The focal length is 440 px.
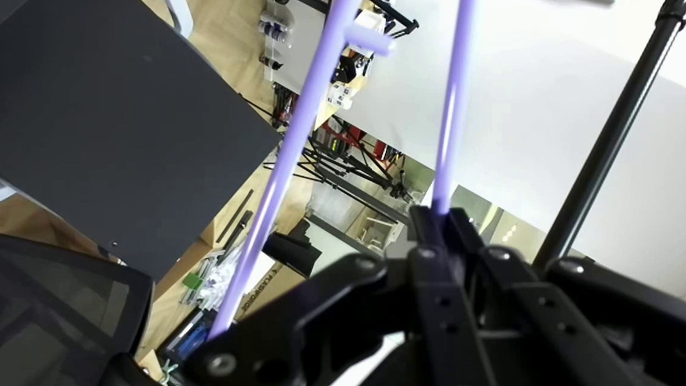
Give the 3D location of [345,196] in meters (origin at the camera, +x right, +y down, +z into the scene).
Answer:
(0.028, 0.038, 4.800)

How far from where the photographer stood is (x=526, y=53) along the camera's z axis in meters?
1.87

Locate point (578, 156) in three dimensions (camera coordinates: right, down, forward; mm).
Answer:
(1108, -172, 2027)

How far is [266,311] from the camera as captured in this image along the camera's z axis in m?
0.10

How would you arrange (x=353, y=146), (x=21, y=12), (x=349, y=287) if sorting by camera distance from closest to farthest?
(x=349, y=287) → (x=21, y=12) → (x=353, y=146)

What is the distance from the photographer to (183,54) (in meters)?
0.98

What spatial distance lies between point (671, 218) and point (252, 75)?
234.1 centimetres

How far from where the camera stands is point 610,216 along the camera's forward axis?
2142mm

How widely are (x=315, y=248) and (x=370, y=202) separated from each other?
785mm

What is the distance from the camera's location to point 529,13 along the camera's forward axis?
1.78m

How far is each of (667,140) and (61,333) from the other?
2.15m

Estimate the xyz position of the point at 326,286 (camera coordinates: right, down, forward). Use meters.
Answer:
(-0.004, 0.023, 0.110)

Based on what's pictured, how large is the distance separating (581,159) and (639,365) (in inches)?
86.85

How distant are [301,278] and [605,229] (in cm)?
270.4

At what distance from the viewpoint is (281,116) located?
3236 millimetres

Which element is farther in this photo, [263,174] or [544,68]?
[263,174]

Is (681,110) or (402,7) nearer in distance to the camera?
(681,110)

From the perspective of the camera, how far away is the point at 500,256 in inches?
4.93

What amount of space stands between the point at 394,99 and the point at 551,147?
837mm

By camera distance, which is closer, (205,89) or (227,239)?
(205,89)

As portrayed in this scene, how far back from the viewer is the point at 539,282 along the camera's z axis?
0.11 m

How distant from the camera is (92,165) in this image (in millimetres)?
882

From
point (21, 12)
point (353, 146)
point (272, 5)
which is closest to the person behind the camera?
point (21, 12)
